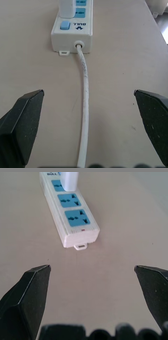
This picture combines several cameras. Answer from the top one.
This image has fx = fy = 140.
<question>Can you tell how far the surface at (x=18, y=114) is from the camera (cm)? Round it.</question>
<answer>Approximately 6 cm.</answer>
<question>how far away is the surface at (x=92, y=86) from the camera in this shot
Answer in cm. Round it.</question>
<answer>I'd estimate 17 cm.</answer>
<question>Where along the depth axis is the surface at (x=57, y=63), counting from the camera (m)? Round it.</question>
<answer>I'd say 0.20 m.</answer>
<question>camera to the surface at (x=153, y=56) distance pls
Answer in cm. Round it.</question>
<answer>I'd estimate 22 cm.</answer>
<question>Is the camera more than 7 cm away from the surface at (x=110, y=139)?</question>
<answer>yes</answer>
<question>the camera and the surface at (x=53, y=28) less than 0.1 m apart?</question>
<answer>no</answer>
